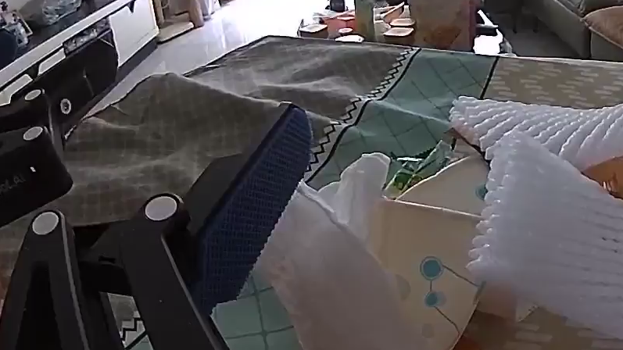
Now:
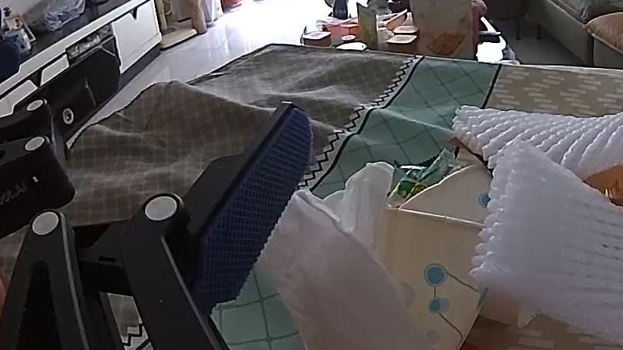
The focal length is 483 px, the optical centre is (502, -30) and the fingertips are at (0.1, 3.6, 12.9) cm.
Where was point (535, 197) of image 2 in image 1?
[533, 189]
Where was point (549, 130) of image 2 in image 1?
[546, 122]
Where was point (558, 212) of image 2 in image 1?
[555, 205]
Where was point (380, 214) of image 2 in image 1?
[375, 206]
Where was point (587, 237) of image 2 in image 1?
[585, 230]
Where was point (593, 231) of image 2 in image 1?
[591, 224]
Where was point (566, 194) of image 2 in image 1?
[563, 186]
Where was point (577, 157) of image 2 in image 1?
[575, 148]
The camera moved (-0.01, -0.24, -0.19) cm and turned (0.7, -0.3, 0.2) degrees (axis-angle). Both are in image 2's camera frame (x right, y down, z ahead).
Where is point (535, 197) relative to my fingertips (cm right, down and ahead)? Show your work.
In image 1: (533, 189)
Lens distortion: too large to triangulate
Depth ≈ 15.6 cm
Right of the camera ≈ 1.2 cm
Down from the camera ≈ 8.0 cm
Offset = (right, down, depth) - fingertips = (1.2, 8.0, 15.6) - (0.1, 3.6, 12.9) = (1.1, 4.4, 2.7) cm
Between the fingers? no
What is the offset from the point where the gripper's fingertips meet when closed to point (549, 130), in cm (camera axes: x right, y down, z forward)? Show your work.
In image 1: (546, 122)
Lens distortion: small
Without the rotation = (546, 122) rotated by (-0.7, 0.3, -0.2) degrees = (549, 128)
Shift in y = 128 - 130 = -2 px, too small to triangulate
Depth ≈ 25.1 cm
Right of the camera ≈ 2.5 cm
Down from the camera ≈ 8.7 cm
Offset = (right, down, depth) - fingertips = (2.5, 8.7, 25.1) - (0.1, 3.6, 12.9) = (2.4, 5.1, 12.2) cm
Between the fingers? no
